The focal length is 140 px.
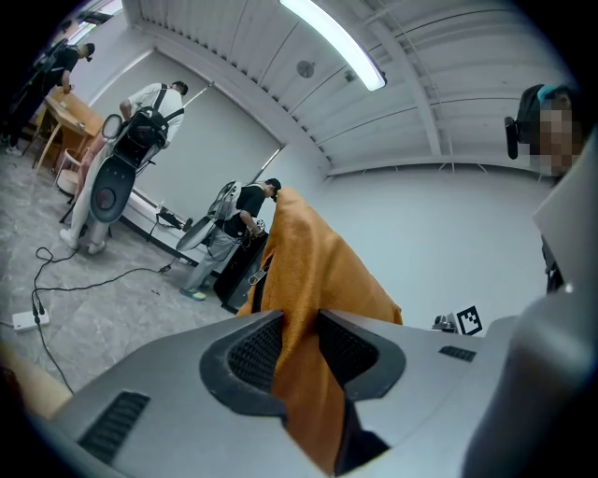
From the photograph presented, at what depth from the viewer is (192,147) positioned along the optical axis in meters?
1.57

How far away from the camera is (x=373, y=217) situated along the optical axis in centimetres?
155.0

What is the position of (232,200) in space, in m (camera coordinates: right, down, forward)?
(-0.600, -0.365, 1.175)

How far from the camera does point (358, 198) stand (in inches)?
73.78

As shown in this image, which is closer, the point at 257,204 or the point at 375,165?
the point at 257,204

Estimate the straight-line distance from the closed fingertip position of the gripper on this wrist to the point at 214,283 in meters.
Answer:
2.06

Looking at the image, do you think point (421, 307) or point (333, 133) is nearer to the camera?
point (421, 307)

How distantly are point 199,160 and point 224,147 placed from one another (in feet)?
1.43

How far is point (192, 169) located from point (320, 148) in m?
2.20

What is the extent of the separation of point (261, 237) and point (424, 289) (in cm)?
170.4

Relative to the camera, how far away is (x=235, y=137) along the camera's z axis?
1851mm

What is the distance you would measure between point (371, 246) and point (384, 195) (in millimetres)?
726

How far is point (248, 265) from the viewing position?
1546mm

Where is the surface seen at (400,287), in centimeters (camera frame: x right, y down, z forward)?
(84.4, 38.7, 100.2)

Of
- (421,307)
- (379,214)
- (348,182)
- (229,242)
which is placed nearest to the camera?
(421,307)

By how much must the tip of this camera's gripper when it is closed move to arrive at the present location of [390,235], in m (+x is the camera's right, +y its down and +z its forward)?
(0.921, -0.106, 1.190)

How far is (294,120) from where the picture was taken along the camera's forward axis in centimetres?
201.0

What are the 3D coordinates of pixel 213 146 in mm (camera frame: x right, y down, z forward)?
(-1307, -1452, 1727)

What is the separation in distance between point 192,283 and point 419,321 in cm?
201.8

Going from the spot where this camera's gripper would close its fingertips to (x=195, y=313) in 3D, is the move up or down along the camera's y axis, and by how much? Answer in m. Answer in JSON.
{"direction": "down", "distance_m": 0.655}

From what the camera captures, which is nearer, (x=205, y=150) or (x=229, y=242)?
(x=229, y=242)

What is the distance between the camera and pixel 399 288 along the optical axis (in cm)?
100.3

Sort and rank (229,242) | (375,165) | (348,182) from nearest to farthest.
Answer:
(229,242), (375,165), (348,182)

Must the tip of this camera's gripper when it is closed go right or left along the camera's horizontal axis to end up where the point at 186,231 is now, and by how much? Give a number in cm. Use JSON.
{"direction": "left", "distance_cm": 167.4}

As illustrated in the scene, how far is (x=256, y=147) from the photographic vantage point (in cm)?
204.6

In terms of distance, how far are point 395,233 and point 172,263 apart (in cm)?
268.8

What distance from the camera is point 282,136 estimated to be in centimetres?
206.3
